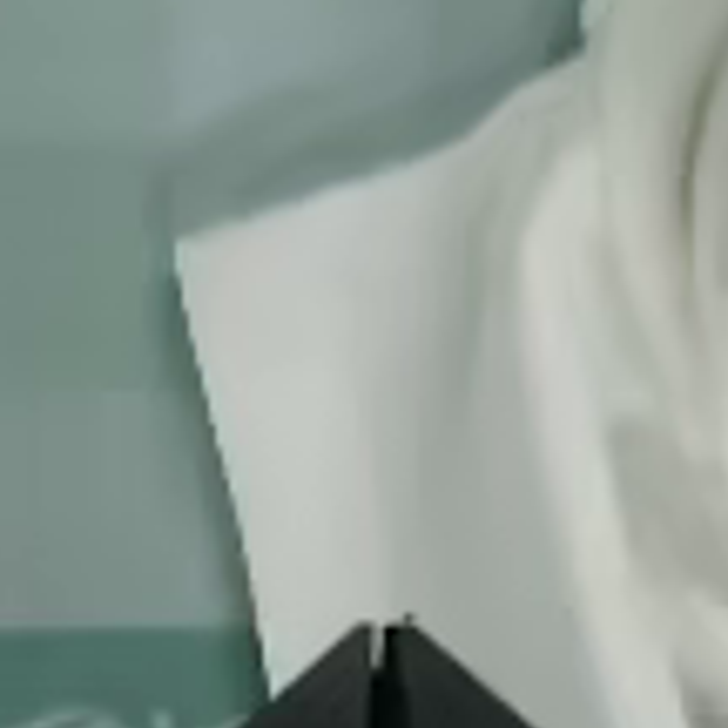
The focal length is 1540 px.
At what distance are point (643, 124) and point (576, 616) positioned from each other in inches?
3.34

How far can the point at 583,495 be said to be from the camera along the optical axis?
0.264m

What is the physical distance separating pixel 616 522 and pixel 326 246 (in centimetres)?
6.9

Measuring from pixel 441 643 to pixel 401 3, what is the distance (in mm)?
111

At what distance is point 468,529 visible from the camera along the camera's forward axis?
10.61 inches

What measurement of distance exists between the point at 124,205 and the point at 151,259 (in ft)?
0.033

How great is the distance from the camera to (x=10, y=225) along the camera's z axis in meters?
0.259

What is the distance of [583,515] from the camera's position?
0.265 m

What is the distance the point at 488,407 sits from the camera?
10.34 inches

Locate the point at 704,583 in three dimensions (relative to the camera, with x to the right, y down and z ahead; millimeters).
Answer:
(60, 39, 273)

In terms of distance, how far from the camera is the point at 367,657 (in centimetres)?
18.3

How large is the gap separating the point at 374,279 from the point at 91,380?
0.052 meters

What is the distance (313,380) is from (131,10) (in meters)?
0.069

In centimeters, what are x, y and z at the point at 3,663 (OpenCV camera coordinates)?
(-6.5, 5.4, 27.6)

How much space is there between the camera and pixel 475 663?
0.900ft

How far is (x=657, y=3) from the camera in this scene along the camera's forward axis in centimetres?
25.1

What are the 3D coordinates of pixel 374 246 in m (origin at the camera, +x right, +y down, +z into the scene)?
(0.002, -0.020, 0.260)

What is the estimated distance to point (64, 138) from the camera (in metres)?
0.255
